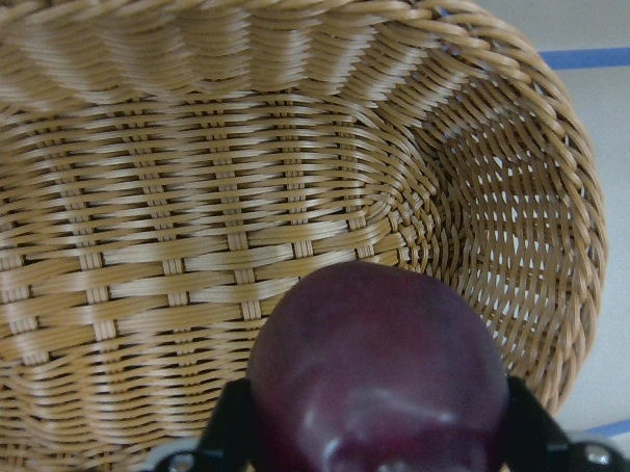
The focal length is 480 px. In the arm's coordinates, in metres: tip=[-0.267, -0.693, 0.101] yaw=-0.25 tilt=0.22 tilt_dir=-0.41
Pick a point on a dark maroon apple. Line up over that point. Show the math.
Dark maroon apple: at (375, 372)
Spot straight below the gripper: (370, 396)
Error right in the image ~ -0.007 m
Error up in the image ~ 0.022 m
Image right, in the arm's axes = (cos(yaw), sin(yaw)) = (cos(-0.25), sin(-0.25)) = (0.969, -0.247)
Image up, in the arm's axes = (-sin(yaw), cos(yaw)) = (0.247, 0.969)
Move = error right * image right + error up * image up = -0.007 * (0.969, -0.247) + 0.022 * (0.247, 0.969) = (-0.001, 0.023) m
New position = tip + move = (-0.267, -0.693) + (-0.001, 0.023) = (-0.268, -0.670) m
Length of the move = sqrt((-0.001)**2 + 0.023**2) = 0.023 m
Lined up before moving (within 0.02 m)? 0.023 >= 0.02, so no
